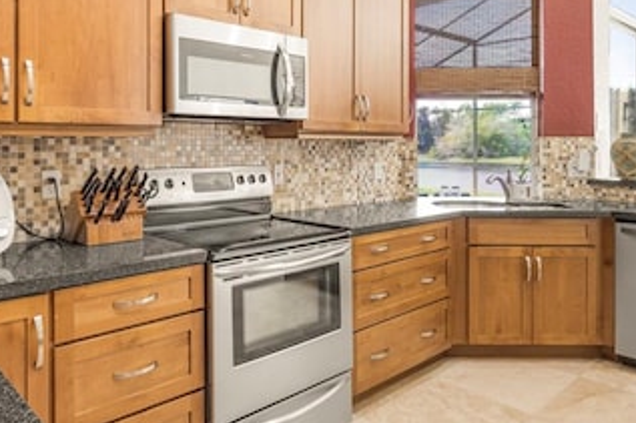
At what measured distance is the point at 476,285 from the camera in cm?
327

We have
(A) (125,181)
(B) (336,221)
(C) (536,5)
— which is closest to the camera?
(A) (125,181)

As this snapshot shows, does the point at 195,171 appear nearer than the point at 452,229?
Yes

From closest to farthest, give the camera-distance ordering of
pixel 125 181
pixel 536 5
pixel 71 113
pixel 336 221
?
pixel 71 113
pixel 125 181
pixel 336 221
pixel 536 5

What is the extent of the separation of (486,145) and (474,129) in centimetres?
13

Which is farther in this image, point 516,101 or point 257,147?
point 516,101

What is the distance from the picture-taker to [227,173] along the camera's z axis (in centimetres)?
271

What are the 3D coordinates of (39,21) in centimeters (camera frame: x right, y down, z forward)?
(-94, -64, 181)

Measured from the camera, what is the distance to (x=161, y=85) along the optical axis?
216cm

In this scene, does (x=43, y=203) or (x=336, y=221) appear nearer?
(x=43, y=203)

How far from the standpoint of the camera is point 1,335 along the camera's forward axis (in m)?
1.57

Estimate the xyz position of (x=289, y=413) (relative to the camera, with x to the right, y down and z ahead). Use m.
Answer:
(-0.11, 0.77, 2.31)

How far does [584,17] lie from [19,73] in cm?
338

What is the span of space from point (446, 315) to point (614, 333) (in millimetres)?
959

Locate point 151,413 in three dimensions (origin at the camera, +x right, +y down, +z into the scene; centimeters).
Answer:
(-55, 65, 193)

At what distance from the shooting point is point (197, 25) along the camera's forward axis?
85.7 inches

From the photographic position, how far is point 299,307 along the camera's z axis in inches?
91.9

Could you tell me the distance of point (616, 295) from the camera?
3.26m

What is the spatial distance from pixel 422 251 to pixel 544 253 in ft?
2.53

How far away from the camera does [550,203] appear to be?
3.54m

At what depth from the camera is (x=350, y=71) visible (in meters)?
2.97

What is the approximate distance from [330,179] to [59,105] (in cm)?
172

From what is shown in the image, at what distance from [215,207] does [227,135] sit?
0.38m
